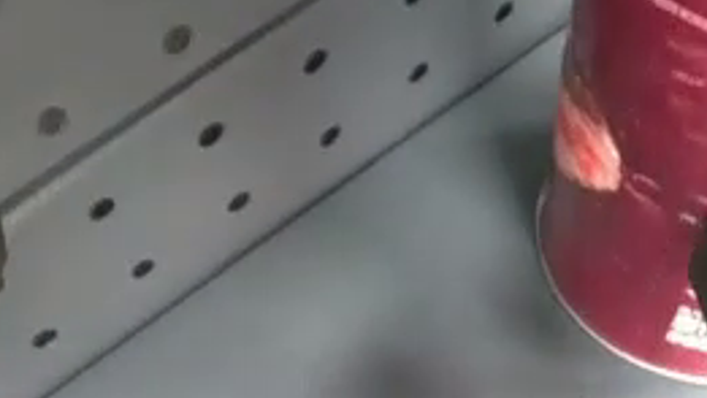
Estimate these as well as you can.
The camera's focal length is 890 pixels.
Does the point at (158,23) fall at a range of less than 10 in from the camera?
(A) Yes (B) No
A
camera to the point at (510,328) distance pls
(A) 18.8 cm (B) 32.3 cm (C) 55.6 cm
A
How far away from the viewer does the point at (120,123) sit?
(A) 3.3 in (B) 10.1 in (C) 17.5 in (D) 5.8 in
D
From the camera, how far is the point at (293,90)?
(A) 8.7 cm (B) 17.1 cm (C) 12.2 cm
B
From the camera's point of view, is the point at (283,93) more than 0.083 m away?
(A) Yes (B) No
A
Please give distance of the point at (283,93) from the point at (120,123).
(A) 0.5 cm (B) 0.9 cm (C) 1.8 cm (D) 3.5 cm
D
